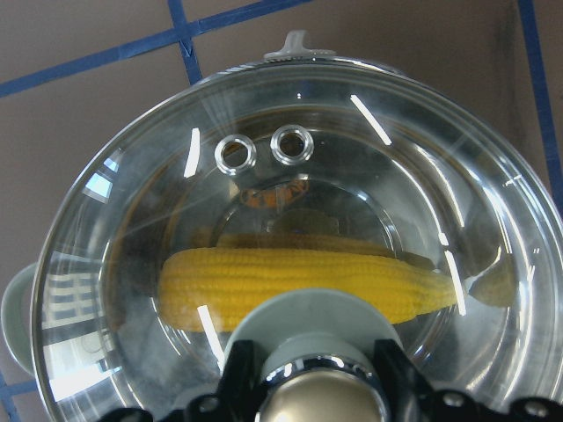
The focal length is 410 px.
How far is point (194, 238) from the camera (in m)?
0.237
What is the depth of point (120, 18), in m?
0.296
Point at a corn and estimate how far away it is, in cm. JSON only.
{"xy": [230, 280], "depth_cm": 22.8}
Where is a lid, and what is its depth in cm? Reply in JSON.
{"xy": [308, 171], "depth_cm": 23.6}
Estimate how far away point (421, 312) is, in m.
0.226
